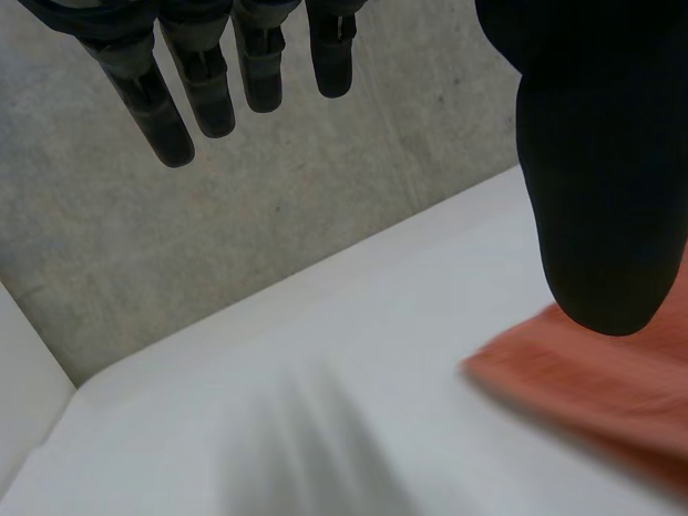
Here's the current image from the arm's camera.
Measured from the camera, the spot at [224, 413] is 0.351 m away.
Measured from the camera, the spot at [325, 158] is 0.653 m away.
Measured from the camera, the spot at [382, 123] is 0.671 m away.
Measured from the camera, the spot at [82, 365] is 0.598 m away.
